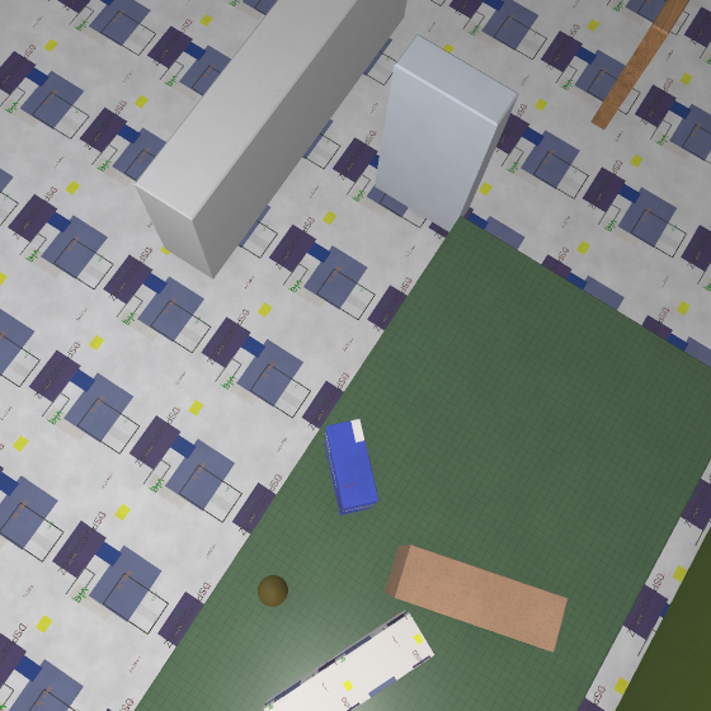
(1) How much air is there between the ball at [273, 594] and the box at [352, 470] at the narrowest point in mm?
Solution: 119
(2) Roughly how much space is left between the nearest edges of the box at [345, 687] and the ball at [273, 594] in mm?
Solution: 100
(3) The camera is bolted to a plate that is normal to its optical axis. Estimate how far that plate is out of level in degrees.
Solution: 14
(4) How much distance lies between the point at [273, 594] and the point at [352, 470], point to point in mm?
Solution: 233
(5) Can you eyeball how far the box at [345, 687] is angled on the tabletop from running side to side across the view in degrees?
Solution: 32
